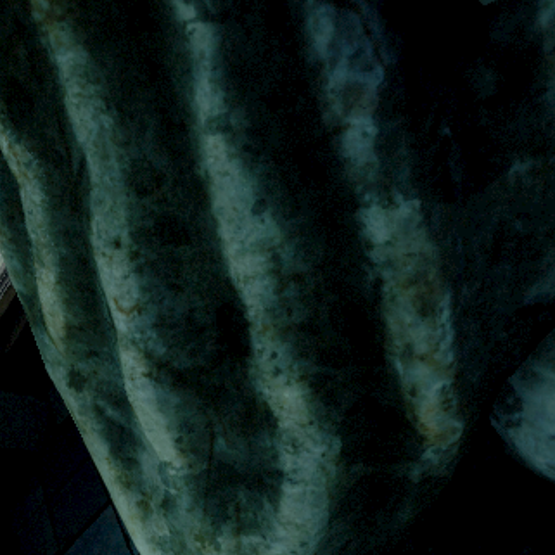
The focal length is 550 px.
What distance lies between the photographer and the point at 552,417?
111 cm

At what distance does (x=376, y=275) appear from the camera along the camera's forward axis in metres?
0.99

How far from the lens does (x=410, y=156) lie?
3.05 ft

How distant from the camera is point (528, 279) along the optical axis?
3.35 feet

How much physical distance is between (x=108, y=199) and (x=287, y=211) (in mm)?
351

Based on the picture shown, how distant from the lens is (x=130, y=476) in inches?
54.0

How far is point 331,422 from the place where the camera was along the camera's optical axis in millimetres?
1131

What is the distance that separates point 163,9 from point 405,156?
0.44m

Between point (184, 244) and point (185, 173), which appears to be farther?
point (184, 244)

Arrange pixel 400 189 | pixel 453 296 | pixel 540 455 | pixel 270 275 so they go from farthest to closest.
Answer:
pixel 540 455 → pixel 270 275 → pixel 453 296 → pixel 400 189

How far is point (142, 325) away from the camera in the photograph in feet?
3.76

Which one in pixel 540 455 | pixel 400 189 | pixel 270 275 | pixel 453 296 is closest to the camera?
pixel 400 189

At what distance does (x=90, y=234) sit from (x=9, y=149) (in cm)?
25

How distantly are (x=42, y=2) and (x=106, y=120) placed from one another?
0.20 m

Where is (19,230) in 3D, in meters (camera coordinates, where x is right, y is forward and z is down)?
(-0.64, 1.33, -0.11)

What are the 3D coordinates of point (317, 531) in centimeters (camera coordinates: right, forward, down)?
(9, 120, 57)

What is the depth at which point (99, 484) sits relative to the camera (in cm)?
584

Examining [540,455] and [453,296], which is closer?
[453,296]

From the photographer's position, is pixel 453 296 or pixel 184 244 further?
pixel 184 244

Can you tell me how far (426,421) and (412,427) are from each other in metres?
0.03

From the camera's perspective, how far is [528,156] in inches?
37.0

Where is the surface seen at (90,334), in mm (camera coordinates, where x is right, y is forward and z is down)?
(-473, 1340, 148)

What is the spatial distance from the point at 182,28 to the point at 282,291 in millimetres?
475
